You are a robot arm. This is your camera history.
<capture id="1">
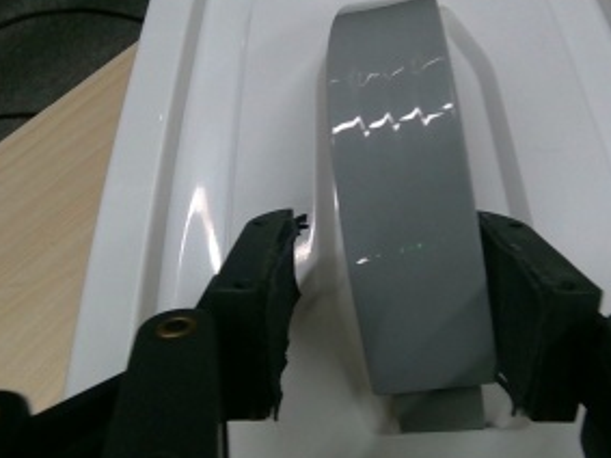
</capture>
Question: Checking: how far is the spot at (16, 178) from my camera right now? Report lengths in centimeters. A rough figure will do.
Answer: Approx. 31 centimetres

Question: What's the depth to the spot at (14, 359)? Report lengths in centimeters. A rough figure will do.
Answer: Approx. 26 centimetres

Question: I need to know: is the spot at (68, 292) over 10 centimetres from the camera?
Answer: Yes

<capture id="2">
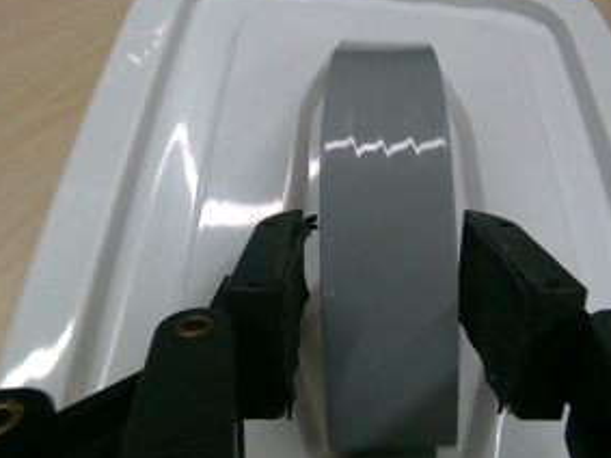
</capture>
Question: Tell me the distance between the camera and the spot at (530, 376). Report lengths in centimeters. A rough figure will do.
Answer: Approx. 7 centimetres

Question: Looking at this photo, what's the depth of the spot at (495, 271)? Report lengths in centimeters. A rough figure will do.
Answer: Approx. 8 centimetres

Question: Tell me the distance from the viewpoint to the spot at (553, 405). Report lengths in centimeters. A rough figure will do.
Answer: Approx. 8 centimetres

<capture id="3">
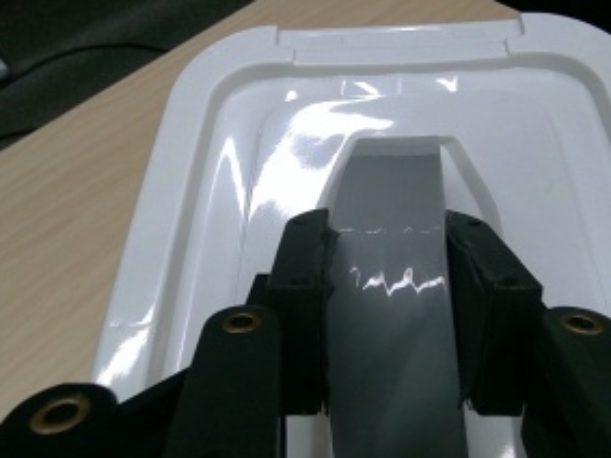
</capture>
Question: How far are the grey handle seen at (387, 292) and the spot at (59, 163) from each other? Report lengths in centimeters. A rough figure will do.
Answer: Approx. 40 centimetres

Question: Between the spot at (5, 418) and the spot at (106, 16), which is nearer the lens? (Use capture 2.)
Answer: The spot at (5, 418)

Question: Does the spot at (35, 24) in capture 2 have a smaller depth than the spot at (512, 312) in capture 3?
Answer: No

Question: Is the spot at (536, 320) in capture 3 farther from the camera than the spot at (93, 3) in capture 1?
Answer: No

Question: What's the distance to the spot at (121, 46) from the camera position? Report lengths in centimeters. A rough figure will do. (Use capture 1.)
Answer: Approx. 132 centimetres

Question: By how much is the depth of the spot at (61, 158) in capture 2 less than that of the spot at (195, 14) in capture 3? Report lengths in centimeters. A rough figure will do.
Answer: 140 centimetres

